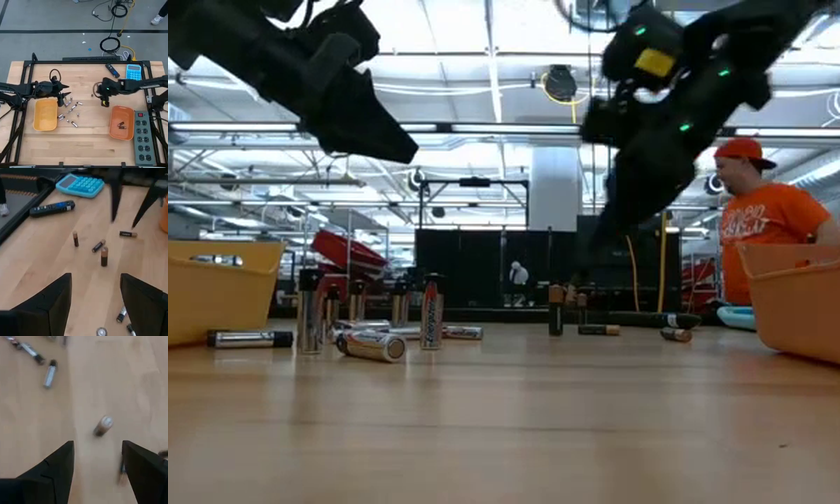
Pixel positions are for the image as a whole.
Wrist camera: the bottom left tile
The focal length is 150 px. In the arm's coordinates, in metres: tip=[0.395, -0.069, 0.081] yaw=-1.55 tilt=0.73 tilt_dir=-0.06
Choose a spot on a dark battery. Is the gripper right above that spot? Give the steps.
Dark battery: at (103, 425)
Where the gripper would land: (87, 460)
Gap right in the picture ≈ 0.014 m
Gap up in the picture ≈ 0.032 m
Picture right, in the arm's axes = (cos(yaw), sin(yaw)) = (cos(-1.55), sin(-1.55)) = (0.021, -1.000)
Picture up, in the arm's axes = (-sin(yaw), cos(yaw)) = (1.000, 0.021)
Move = gap right × picture right + gap up × picture up = 0.014 × (0.021, -1.000) + 0.032 × (1.000, 0.021) = (0.032, -0.013) m
Target = tip + move = (0.395, -0.069) + (0.032, -0.013) = (0.427, -0.082) m
Length of the move = √(0.032² + (-0.013)²) = 0.035 m
Lined up (within 0.02 m)? 0.035 ≥ 0.02, so no
